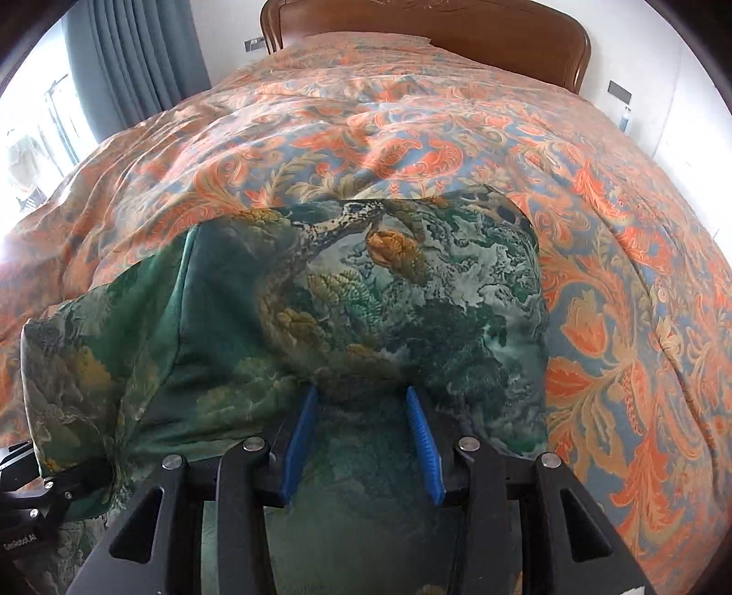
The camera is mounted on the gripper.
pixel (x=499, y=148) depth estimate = 244 mm
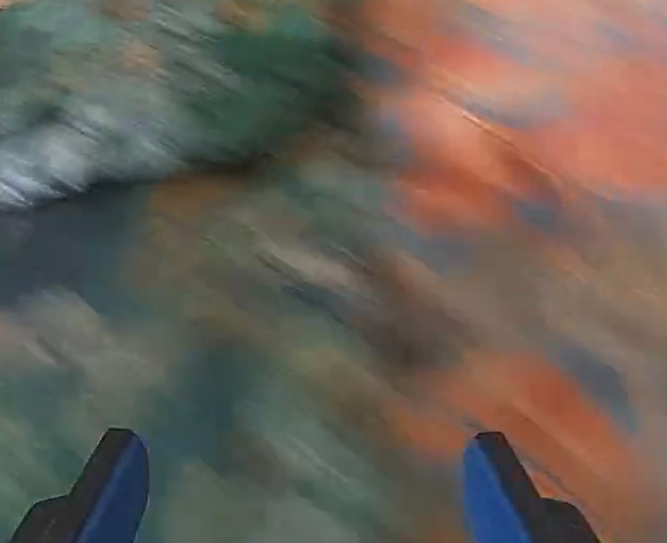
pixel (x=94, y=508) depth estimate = 85 mm
